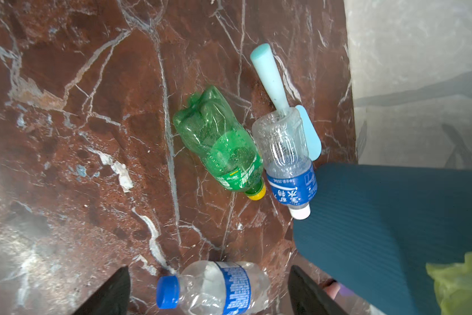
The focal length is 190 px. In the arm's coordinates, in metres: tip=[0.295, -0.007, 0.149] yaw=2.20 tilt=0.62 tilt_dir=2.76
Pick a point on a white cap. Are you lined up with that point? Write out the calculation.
White cap: at (300, 213)
Spot straight below the gripper: (140, 200)
Error right in the image: about 0.229 m
Error up in the image: about -0.046 m
Image right, in the arm's axes = (cos(yaw), sin(yaw)) = (cos(2.20), sin(2.20)) = (-0.589, 0.808)
Image up, in the arm's axes = (-sin(yaw), cos(yaw)) = (-0.808, -0.589)
Move = error right * image right + error up * image up = 0.229 * (-0.589, 0.808) + (-0.046) * (-0.808, -0.589) = (-0.098, 0.212) m
New position = tip + move = (0.295, -0.007) + (-0.098, 0.212) = (0.197, 0.205) m
Distance to move = sqrt((-0.098)^2 + 0.212^2) = 0.234 m
Lined up (within 0.02 m)? 0.234 >= 0.02, so no
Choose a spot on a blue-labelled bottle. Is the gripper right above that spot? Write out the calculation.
Blue-labelled bottle: at (278, 130)
Spot straight below the gripper: (140, 200)
Error right in the image: about 0.152 m
Error up in the image: about 0.073 m
Image right, in the arm's axes = (cos(yaw), sin(yaw)) = (cos(2.20), sin(2.20)) = (-0.589, 0.808)
Image up, in the arm's axes = (-sin(yaw), cos(yaw)) = (-0.808, -0.589)
Move = error right * image right + error up * image up = 0.152 * (-0.589, 0.808) + 0.073 * (-0.808, -0.589) = (-0.149, 0.080) m
New position = tip + move = (0.295, -0.007) + (-0.149, 0.080) = (0.146, 0.073) m
Distance to move = sqrt((-0.149)^2 + 0.080^2) = 0.169 m
Lined up (within 0.02 m)? 0.169 >= 0.02, so no
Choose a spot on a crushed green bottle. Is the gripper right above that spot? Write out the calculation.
Crushed green bottle: at (210, 130)
Spot straight below the gripper: (140, 200)
Error right in the image: about 0.052 m
Error up in the image: about 0.071 m
Image right, in the arm's axes = (cos(yaw), sin(yaw)) = (cos(2.20), sin(2.20)) = (-0.589, 0.808)
Image up, in the arm's axes = (-sin(yaw), cos(yaw)) = (-0.808, -0.589)
Move = error right * image right + error up * image up = 0.052 * (-0.589, 0.808) + 0.071 * (-0.808, -0.589) = (-0.088, 0.000) m
New position = tip + move = (0.295, -0.007) + (-0.088, 0.000) = (0.207, -0.007) m
Distance to move = sqrt((-0.088)^2 + 0.000^2) = 0.088 m
Lined up (within 0.02 m)? 0.088 >= 0.02, so no
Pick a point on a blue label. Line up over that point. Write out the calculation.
Blue label: at (295, 191)
Spot straight below the gripper: (140, 200)
Error right in the image: about 0.192 m
Error up in the image: about -0.004 m
Image right, in the arm's axes = (cos(yaw), sin(yaw)) = (cos(2.20), sin(2.20)) = (-0.589, 0.808)
Image up, in the arm's axes = (-sin(yaw), cos(yaw)) = (-0.808, -0.589)
Move = error right * image right + error up * image up = 0.192 * (-0.589, 0.808) + (-0.004) * (-0.808, -0.589) = (-0.110, 0.157) m
New position = tip + move = (0.295, -0.007) + (-0.110, 0.157) = (0.185, 0.150) m
Distance to move = sqrt((-0.110)^2 + 0.157^2) = 0.192 m
Lined up before moving (within 0.02 m)? 0.192 >= 0.02, so no
